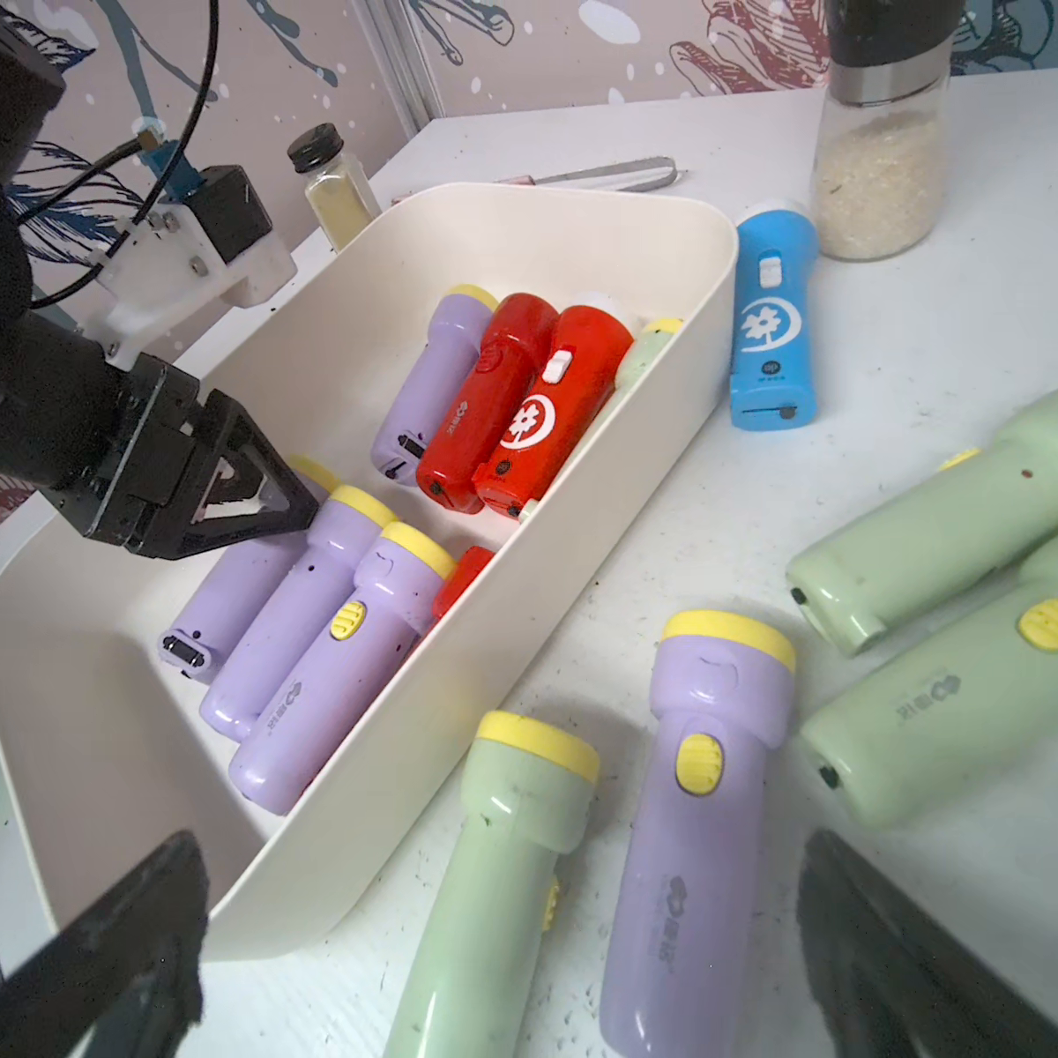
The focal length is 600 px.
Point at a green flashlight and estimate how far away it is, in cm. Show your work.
Location: (505, 870)
Endpoints: (441, 883), (552, 914)
Span in the image = sqrt((552 - 441)^2 + (914 - 883)^2) = 115 px
Real span ≈ 3.6 cm
Depth = focal length * real span / span in the image = 600 * 3.6 / 115 = 18.8 cm
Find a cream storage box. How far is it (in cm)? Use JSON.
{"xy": [622, 413], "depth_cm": 22.3}
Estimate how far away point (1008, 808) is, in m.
0.181
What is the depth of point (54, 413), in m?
0.212
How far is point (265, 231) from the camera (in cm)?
25.2
